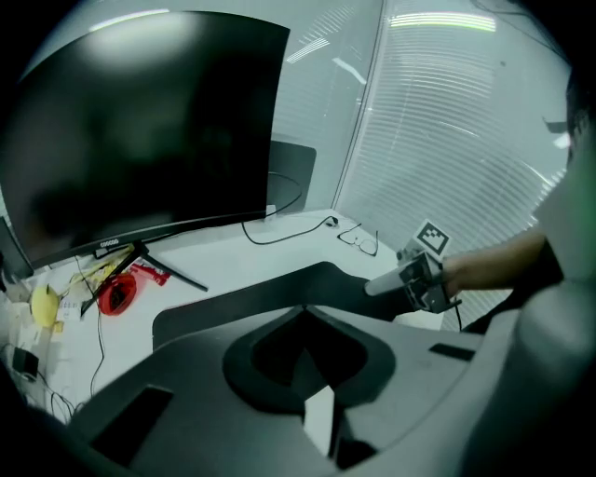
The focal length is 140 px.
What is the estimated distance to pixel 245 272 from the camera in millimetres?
292

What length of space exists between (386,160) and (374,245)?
0.331 meters

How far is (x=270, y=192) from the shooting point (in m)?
0.429

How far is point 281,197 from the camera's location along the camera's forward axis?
46.5 cm

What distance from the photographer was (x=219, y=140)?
16.7cm

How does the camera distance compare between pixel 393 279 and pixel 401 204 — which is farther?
pixel 401 204

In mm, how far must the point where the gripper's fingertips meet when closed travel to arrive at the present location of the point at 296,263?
237

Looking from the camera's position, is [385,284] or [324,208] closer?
[385,284]

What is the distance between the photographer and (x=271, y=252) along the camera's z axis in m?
0.362

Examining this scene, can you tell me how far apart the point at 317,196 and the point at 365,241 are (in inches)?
11.25

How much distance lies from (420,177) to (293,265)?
0.506 meters

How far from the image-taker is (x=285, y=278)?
297 millimetres

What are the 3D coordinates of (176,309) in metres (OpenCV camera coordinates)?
(-0.216, 0.126, 0.184)

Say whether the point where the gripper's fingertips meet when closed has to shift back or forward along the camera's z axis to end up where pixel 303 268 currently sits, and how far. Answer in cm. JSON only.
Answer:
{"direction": "forward", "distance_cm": 21.9}

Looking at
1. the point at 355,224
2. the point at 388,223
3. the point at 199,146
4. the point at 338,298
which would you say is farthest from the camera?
the point at 355,224

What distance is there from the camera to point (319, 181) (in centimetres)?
56.7

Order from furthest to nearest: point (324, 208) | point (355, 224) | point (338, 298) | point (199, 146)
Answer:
point (324, 208), point (355, 224), point (338, 298), point (199, 146)

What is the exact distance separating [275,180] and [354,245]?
33.3cm

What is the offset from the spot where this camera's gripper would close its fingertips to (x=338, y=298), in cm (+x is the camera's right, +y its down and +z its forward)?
(7.3, 7.2, 16.3)

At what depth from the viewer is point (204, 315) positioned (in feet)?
0.630

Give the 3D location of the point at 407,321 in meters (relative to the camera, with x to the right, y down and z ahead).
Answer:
(0.244, 0.190, 0.244)

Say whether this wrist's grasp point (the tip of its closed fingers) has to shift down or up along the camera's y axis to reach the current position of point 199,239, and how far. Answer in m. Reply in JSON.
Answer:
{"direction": "up", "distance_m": 0.048}

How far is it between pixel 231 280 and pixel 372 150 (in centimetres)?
66.0

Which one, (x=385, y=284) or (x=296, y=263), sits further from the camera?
(x=296, y=263)

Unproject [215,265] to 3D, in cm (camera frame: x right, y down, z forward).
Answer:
(-19.1, 6.2, 29.0)

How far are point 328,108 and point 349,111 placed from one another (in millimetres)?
114

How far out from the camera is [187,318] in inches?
7.04
